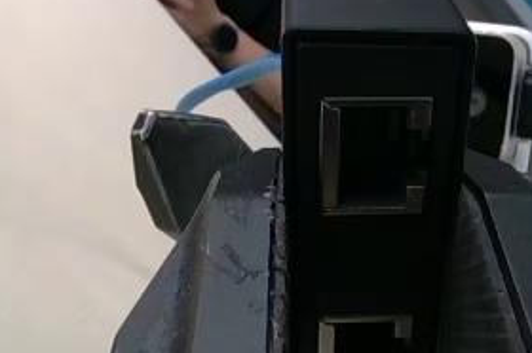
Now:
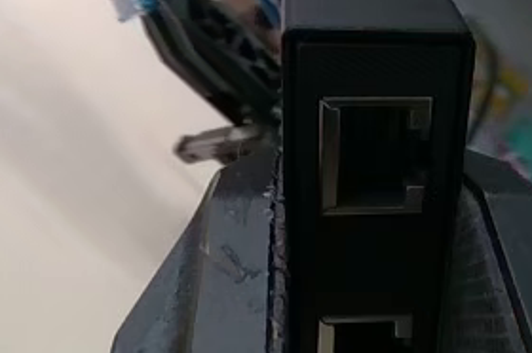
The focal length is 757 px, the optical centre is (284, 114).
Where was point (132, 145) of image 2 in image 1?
[80, 172]
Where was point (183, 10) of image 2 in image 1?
moved
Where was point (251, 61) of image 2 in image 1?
moved
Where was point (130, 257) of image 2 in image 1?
[74, 298]
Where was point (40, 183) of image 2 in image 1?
out of view
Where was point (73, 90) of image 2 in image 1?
[16, 111]
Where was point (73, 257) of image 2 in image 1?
[9, 299]
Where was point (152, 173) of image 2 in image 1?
[102, 204]
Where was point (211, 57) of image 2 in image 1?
moved
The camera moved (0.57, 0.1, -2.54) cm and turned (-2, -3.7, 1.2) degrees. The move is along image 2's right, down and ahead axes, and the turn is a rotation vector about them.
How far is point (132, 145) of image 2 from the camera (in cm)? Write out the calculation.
Match in image 1: (80, 172)
Lens distortion: small
Without the rotation = (80, 172) rotated by (2, 3.7, -1.2) degrees = (133, 148)
Parallax in y = 148 - 145 = 3 px, too small to triangulate
Depth ≈ 38.5 cm
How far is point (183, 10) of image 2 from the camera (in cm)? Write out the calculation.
Match in image 1: it moved, so can't triangulate
Depth ≈ 32.8 cm
